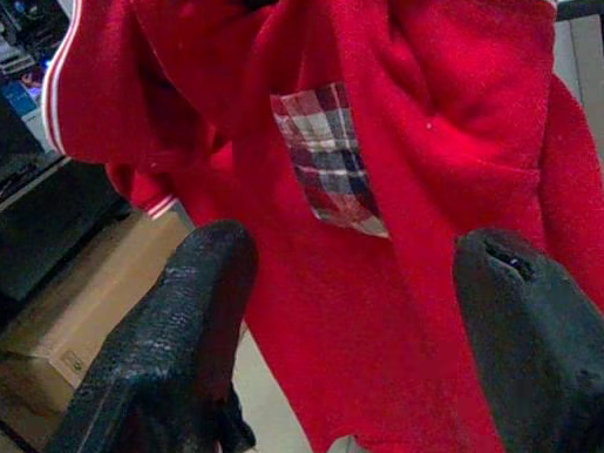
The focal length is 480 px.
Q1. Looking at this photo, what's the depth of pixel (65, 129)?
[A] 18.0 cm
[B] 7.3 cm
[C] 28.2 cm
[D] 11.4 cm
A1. C

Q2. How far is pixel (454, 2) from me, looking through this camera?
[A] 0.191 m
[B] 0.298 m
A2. A

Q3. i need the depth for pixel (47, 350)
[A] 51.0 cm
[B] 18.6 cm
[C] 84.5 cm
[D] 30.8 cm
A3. C

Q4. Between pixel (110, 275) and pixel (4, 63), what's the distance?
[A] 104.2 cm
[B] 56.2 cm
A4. B

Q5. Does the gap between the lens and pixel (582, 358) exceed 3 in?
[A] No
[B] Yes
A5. A

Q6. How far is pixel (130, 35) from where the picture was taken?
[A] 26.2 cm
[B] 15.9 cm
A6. A

